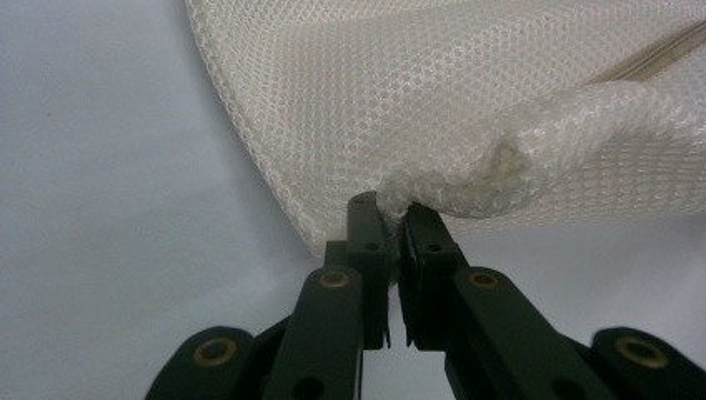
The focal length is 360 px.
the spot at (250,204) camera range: 5.4 inches
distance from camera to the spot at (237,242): 5.1 inches
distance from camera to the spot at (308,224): 4.5 inches
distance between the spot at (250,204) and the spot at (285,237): 0.7 inches
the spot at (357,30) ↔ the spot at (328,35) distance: 0.5 inches
